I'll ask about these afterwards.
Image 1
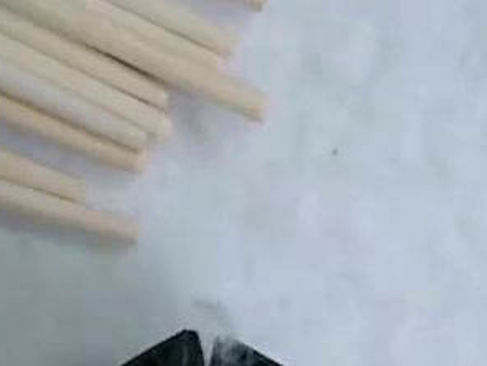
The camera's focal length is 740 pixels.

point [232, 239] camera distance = 149 millimetres.
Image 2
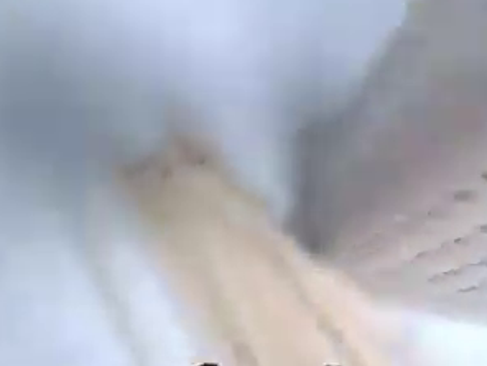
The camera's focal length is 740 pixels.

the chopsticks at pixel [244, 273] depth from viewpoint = 279 millimetres.
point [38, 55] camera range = 294 millimetres.
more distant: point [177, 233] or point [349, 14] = Point [349, 14].
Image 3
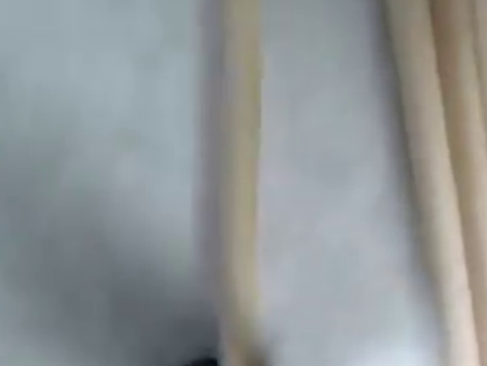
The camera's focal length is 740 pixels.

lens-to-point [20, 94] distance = 123 millimetres.
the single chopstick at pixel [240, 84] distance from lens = 127 millimetres.
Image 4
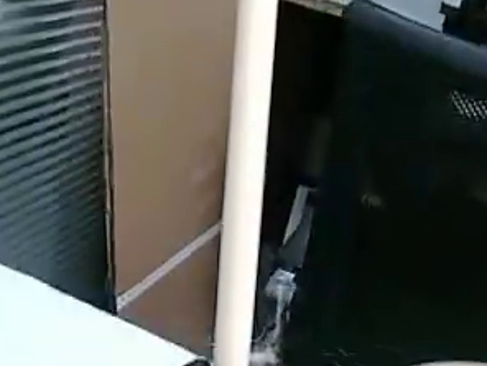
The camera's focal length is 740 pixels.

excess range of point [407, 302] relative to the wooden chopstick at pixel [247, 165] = 495 millimetres.
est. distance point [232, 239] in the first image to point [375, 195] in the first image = 32 millimetres.
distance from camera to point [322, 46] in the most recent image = 1604 millimetres.
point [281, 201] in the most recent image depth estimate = 1790 millimetres.
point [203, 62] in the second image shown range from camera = 308 millimetres.
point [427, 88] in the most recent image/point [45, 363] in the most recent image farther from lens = Point [427, 88] in the most recent image.
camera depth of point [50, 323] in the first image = 140 millimetres.
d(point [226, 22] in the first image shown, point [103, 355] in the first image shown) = 71 millimetres.
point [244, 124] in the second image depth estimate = 302 millimetres.
